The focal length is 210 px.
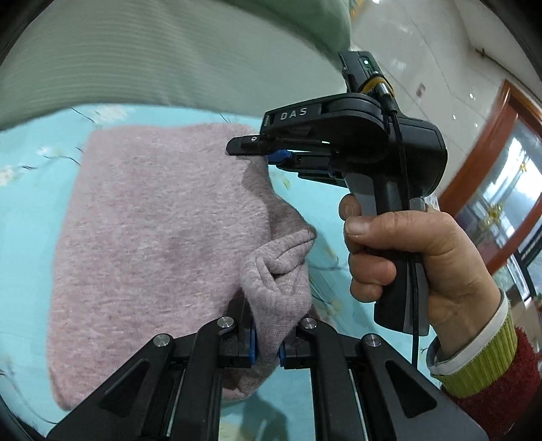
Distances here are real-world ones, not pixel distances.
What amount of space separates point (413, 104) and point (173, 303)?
5.141 feet

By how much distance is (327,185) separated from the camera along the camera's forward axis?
0.335m

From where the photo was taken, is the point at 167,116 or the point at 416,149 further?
the point at 167,116

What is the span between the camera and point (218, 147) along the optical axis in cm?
18.0

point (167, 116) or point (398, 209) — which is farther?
point (167, 116)

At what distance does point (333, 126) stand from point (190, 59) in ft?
1.195

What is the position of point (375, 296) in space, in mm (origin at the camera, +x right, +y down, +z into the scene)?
(64, 40, 107)

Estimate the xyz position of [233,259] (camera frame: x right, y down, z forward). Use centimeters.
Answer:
(-2.1, 1.9, 12.8)

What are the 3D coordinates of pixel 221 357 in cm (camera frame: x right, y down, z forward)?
(-1.6, 4.5, 6.2)

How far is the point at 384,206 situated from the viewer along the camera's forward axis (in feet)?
0.349

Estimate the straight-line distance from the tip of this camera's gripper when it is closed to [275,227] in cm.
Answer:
3.7

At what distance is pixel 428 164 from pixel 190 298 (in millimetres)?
150

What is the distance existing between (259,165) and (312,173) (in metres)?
0.052

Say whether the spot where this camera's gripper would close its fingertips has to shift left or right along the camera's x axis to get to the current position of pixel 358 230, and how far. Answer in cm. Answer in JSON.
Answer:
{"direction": "right", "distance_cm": 5.0}

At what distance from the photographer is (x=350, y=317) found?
0.188m

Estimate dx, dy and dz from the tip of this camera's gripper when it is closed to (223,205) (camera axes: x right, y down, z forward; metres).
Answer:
(-0.030, -0.051, 0.013)

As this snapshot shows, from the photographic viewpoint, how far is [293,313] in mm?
77

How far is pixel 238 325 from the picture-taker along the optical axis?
7.7 cm

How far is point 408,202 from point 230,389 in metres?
0.146

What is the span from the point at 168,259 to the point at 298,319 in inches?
3.27

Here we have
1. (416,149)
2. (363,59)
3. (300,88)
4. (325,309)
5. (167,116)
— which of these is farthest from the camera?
(300,88)

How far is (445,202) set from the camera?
1.320 metres

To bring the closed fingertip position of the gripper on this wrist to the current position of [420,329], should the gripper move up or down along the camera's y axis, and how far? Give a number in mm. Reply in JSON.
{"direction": "down", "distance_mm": 25}

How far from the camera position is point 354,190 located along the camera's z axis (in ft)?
0.388

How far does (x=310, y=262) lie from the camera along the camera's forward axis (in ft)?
0.708

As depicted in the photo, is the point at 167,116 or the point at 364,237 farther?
the point at 167,116

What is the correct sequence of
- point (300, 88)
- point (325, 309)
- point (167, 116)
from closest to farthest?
point (325, 309)
point (167, 116)
point (300, 88)
